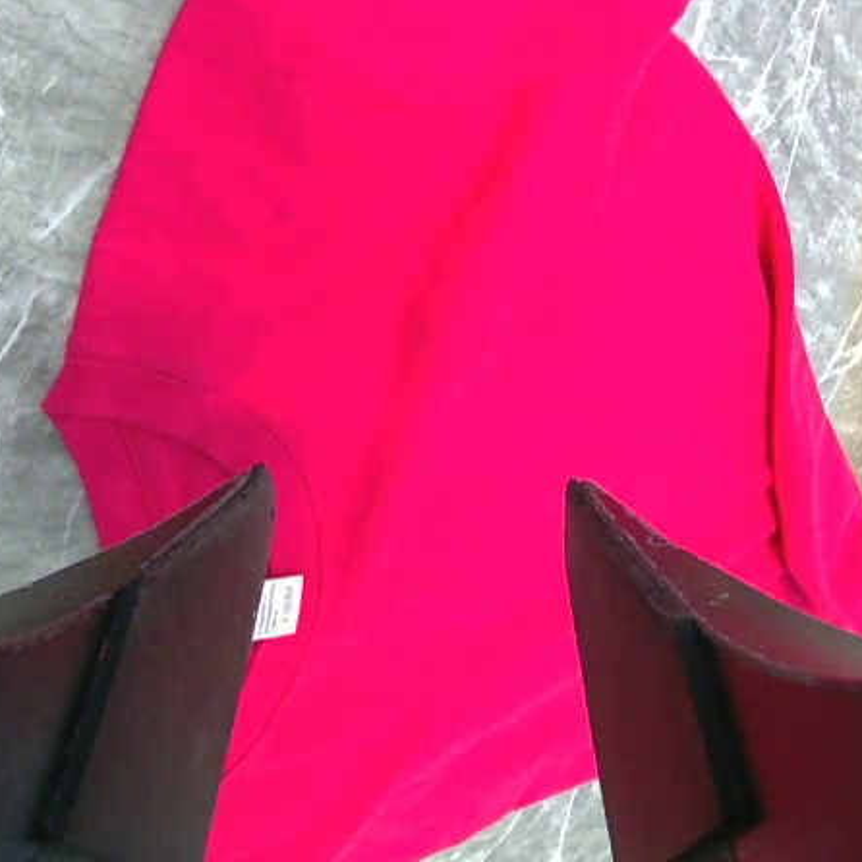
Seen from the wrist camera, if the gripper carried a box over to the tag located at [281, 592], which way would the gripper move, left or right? left
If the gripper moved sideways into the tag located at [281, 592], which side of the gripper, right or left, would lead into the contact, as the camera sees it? left
